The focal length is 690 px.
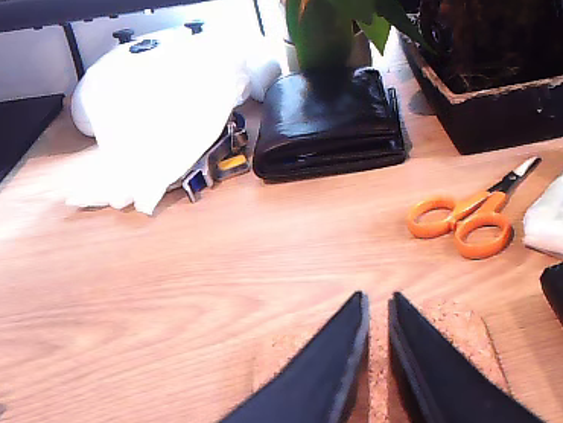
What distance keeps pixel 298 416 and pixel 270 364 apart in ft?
0.73

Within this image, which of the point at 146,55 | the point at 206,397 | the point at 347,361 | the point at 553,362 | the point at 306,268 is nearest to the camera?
the point at 347,361

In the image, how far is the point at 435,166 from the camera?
1.336 feet

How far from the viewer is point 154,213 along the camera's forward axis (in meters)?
0.43

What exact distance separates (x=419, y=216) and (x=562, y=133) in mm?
116

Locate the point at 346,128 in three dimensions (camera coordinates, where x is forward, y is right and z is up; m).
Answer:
(0.419, 0.039, 0.051)

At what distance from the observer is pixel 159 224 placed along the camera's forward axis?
0.42 metres

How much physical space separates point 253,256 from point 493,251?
0.13m

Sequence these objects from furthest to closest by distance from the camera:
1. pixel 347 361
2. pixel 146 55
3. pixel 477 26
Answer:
pixel 146 55, pixel 477 26, pixel 347 361

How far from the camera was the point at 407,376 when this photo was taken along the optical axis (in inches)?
3.90

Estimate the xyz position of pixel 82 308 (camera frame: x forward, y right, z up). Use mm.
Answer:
(372, -100, -49)

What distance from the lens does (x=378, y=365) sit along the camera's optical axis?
0.947 ft

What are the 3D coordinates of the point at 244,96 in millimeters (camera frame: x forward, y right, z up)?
(468, -25, 78)

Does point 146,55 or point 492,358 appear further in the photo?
point 146,55

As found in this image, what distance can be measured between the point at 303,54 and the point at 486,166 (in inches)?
6.48

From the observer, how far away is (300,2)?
466 mm

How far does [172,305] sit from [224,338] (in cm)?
4.2

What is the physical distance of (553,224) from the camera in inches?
12.49

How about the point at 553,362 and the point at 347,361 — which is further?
the point at 553,362

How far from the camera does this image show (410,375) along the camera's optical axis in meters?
0.10

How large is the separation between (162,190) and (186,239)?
0.140ft

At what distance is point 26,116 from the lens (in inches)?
22.99

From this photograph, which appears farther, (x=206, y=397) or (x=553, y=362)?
(x=206, y=397)
